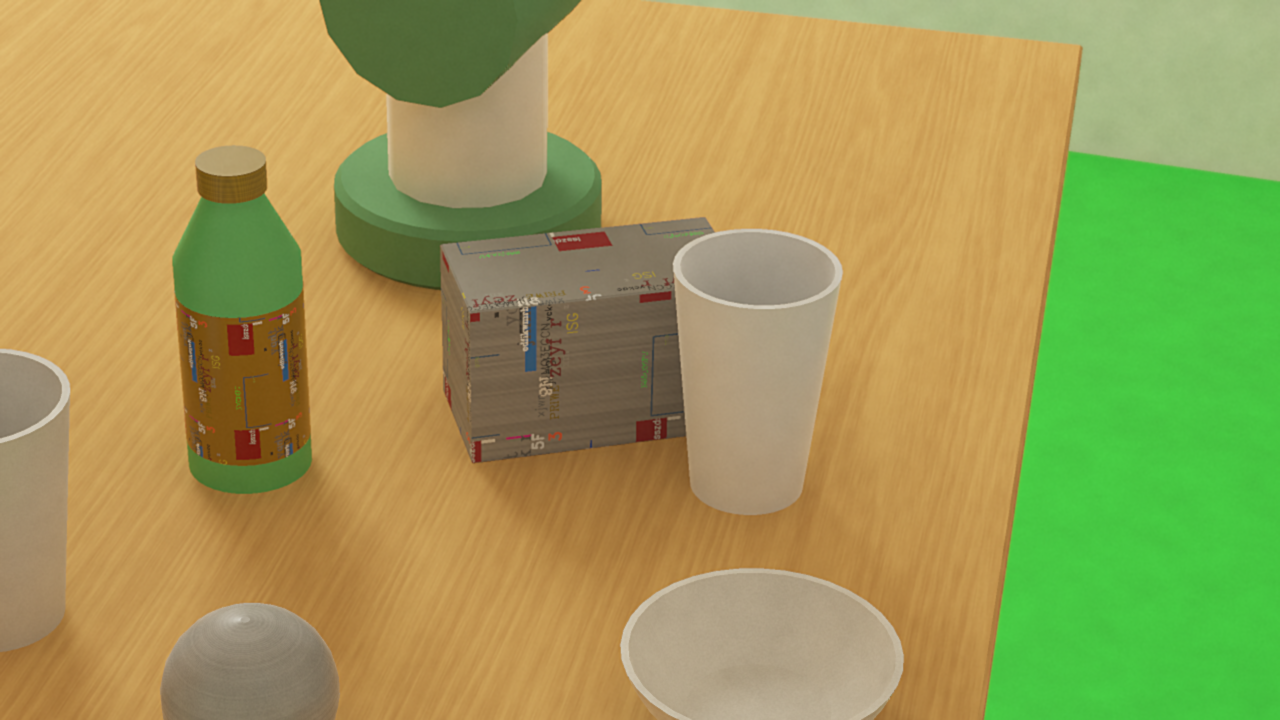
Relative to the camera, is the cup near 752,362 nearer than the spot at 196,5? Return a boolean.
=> True
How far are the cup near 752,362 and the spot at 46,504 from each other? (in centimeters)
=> ~29.7 centimeters.
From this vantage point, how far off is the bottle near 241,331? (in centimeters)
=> ~107.1 centimeters.
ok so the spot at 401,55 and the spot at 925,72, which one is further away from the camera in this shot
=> The spot at 925,72.
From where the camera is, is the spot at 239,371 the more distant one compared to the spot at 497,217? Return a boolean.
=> False
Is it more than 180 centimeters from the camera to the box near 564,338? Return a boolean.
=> False
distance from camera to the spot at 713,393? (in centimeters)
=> ~107.5 centimeters.
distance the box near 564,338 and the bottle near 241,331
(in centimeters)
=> ~14.5 centimeters.
